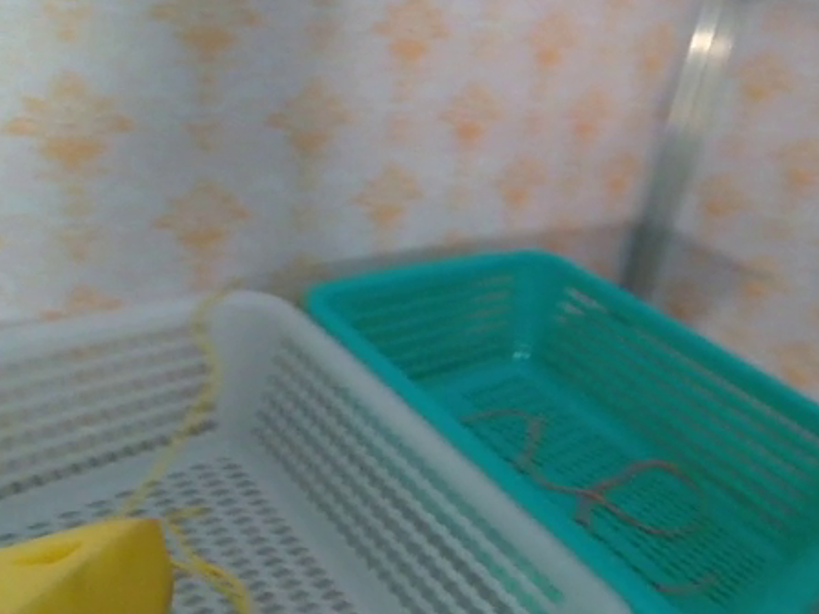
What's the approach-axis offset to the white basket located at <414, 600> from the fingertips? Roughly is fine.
21 centimeters
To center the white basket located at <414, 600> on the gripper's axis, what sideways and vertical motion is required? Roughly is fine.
5 centimeters left, 25 centimeters down
